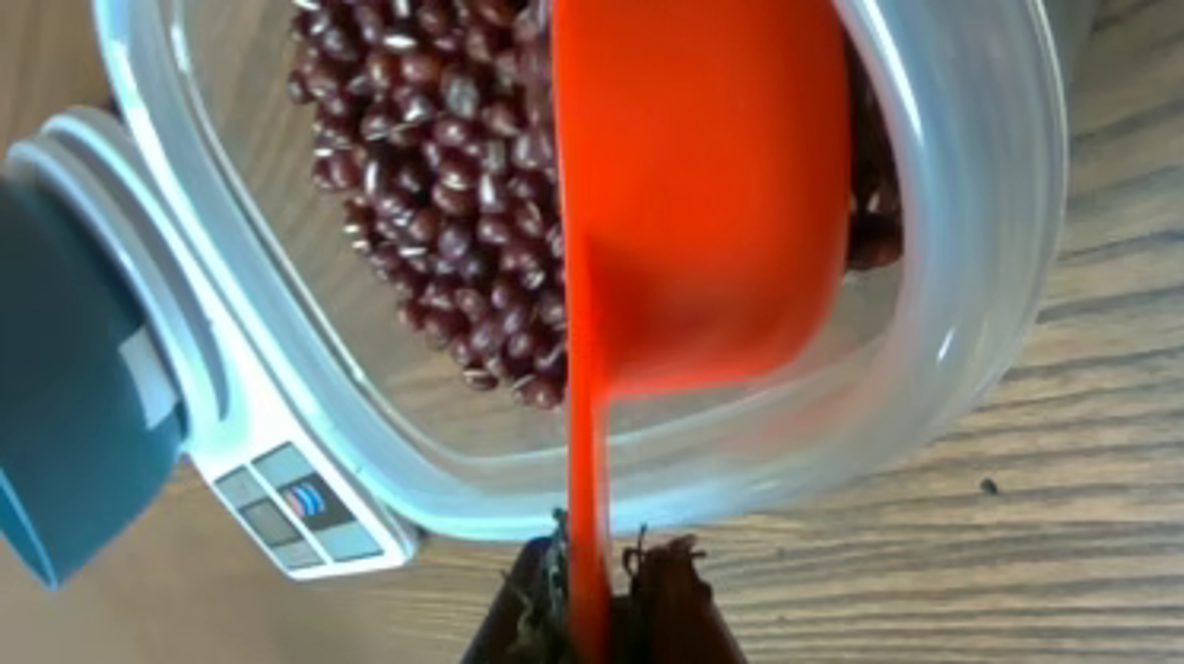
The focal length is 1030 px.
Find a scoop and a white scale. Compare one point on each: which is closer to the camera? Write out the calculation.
Scoop: at (728, 112), depth ≈ 10.4 cm
White scale: at (312, 519), depth ≈ 41.6 cm
Comparison: 10.4 < 41.6
Closer to the camera: scoop
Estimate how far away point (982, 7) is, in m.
0.076
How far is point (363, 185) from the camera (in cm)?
18.8
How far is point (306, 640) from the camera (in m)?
0.582
